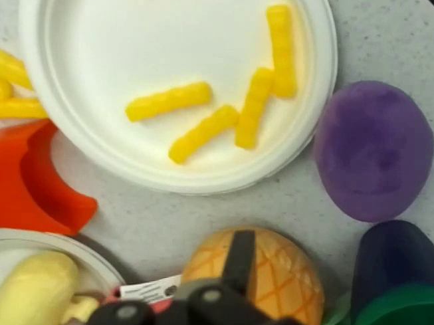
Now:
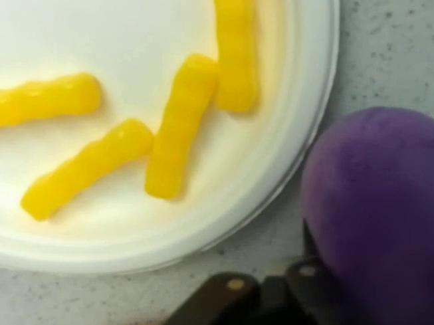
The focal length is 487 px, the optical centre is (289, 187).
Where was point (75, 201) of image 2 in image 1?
[196, 152]
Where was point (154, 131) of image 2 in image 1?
[239, 111]
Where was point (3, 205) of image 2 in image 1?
[158, 155]
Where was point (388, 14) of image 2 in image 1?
[366, 37]
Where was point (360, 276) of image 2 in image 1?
[353, 179]
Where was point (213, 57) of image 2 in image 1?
[270, 68]
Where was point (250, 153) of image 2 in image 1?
[292, 119]
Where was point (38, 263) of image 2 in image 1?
[178, 187]
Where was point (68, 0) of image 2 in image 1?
[193, 43]
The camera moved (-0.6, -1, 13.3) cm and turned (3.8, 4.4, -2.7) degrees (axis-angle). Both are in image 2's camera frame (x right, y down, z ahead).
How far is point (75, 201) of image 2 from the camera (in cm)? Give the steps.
Same point in image 1: (196, 152)
Lens distortion: small
Corrected for the turn = (196, 152) rotated by (-3.8, -4.4, 2.7) degrees = (158, 179)
Shift in x = 158 − 75 = 83 px
Pixels from centre = 158 − 289 = -131 px
Depth = (focal length × move right − pixels from centre × move ahead) / shift = (487 × (-0.6) − (-131) × 13.3) / 83 = (-292.2 − (-1742.3)) / 83 = 1450.1 / 83 = 17.5 cm
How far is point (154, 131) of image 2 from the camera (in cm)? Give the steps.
Same point in image 1: (239, 111)
Lens distortion: small
Corrected for the turn = (239, 111) rotated by (-3.8, -4.4, 2.7) degrees = (204, 140)
Shift in x = 204 − 154 = 50 px
Pixels from centre = 204 − 289 = -85 px
Depth = (focal length × move right − pixels from centre × move ahead) / shift = (487 × (-0.6) − (-85) × 13.3) / 50 = (-292.2 − (-1130.5)) / 50 = 838.3 / 50 = 16.8 cm
